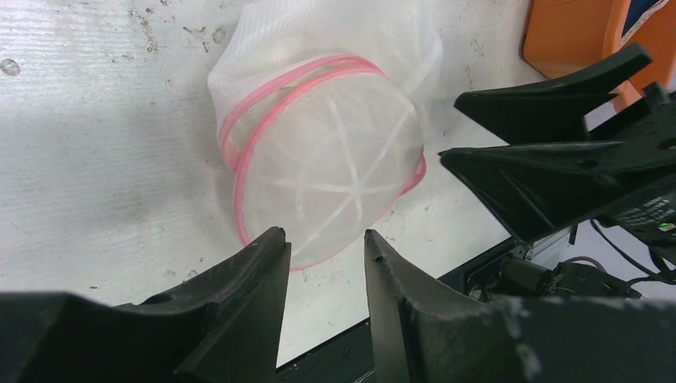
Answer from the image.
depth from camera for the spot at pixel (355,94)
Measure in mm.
Approximately 226 mm.
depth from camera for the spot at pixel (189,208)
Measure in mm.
Approximately 217 mm.
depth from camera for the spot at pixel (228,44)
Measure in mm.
Approximately 209 mm.
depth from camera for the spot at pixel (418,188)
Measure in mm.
Approximately 357 mm.
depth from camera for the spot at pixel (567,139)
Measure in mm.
Approximately 262 mm.
